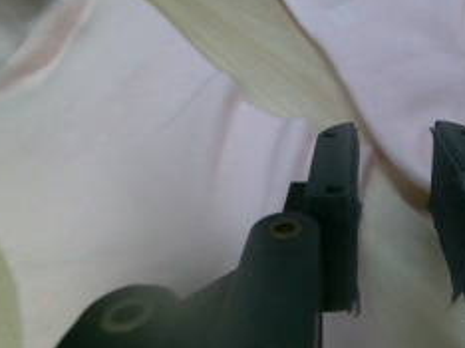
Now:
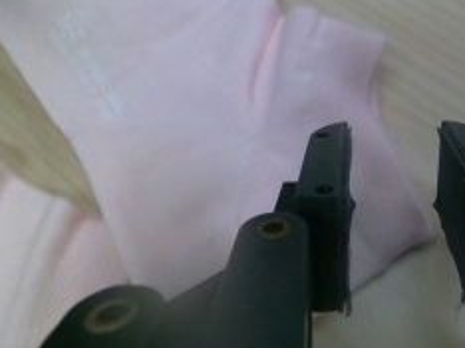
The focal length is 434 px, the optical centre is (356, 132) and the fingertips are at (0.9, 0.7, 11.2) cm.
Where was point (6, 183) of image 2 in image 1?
[238, 105]
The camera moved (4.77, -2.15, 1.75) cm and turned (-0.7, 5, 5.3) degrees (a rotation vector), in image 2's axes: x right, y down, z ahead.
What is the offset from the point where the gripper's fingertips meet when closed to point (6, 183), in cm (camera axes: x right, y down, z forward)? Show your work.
Match in image 1: (238, 105)
Lens distortion: small
Corrected for the turn = (238, 105) rotated by (0.7, -5, -5.3) degrees = (194, 112)
Shift in x = 194 - 6 = 188 px
Pixels from centre = 194 - 356 = -162 px
Depth = (focal length × move right - pixels from centre × move ahead) / shift = (434 × 4.77 - (-162) × 1.75) / 188 = (2070.18 - (-283.5)) / 188 = 2353.68 / 188 = 12.5 cm
Right of the camera = (x - centre x) × depth / focal length = (6 - 356) × 12.5 / 434 = -10.1 cm
Down from the camera = (y - centre y) × depth / focal length = (183 - 132) × 12.5 / 434 = 1.5 cm
Offset = (right, down, depth) - fingertips = (-10.1, 1.5, 12.5) - (0.9, 0.7, 11.2) = (-11.0, 0.8, 1.3) cm
Between the fingers? no
